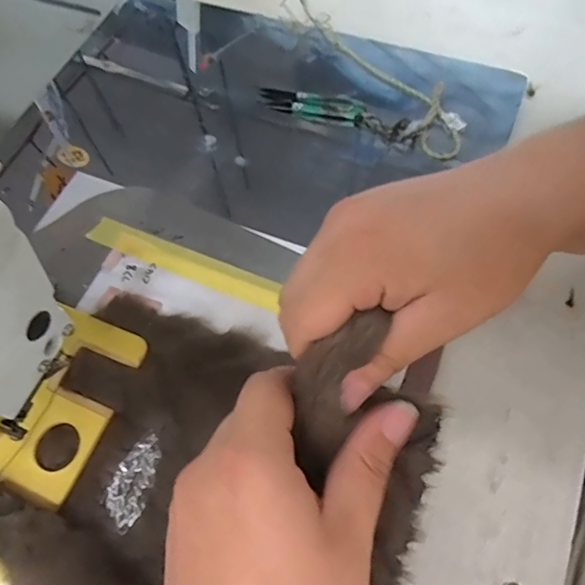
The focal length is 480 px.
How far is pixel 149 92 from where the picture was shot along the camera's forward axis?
1.608 ft

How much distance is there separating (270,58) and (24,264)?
36.6 centimetres

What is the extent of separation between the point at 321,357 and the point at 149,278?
23.0cm

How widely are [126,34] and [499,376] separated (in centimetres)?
51.0

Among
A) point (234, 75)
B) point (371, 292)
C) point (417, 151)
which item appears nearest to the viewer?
point (371, 292)

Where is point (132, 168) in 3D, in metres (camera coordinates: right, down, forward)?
(-0.149, -0.115, 0.449)

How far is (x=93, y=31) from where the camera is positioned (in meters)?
0.535

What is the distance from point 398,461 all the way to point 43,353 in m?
0.227

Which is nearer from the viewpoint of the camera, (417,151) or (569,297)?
(569,297)

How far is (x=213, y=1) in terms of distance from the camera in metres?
0.573

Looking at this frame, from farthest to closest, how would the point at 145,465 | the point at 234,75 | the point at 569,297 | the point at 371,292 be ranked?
the point at 234,75, the point at 569,297, the point at 145,465, the point at 371,292

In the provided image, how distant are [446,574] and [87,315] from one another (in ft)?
1.022

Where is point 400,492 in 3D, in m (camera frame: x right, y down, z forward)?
(0.069, 0.128, 0.307)

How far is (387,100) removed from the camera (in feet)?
1.501

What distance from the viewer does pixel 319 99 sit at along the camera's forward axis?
464mm

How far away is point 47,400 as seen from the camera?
347 mm

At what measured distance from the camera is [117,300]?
37.6 cm

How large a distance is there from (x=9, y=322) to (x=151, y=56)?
0.377 metres

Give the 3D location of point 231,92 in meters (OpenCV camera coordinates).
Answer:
(-0.061, -0.198, 0.478)

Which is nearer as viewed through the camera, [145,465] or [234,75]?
[145,465]

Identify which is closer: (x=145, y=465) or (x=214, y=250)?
(x=145, y=465)

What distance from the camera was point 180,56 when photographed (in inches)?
19.88

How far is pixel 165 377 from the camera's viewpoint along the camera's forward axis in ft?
1.152
